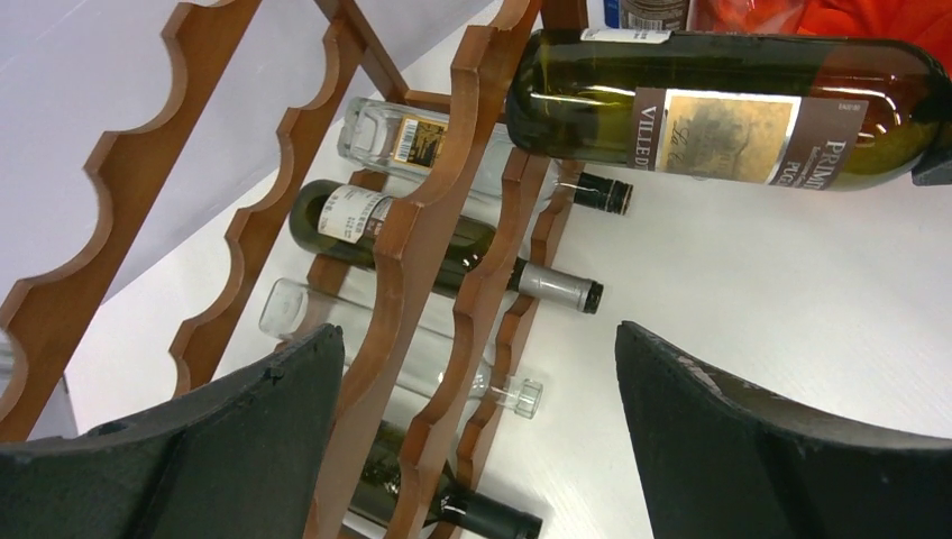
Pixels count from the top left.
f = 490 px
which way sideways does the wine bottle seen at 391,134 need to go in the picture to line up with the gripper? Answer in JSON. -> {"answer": "right"}
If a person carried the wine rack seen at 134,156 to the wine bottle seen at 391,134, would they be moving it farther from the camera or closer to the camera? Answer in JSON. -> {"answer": "farther"}
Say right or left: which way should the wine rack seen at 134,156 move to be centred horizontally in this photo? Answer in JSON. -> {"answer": "right"}
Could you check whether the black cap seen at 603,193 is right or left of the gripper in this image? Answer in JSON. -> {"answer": "right"}
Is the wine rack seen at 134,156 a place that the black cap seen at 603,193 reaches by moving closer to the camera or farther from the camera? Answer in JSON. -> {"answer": "closer"}
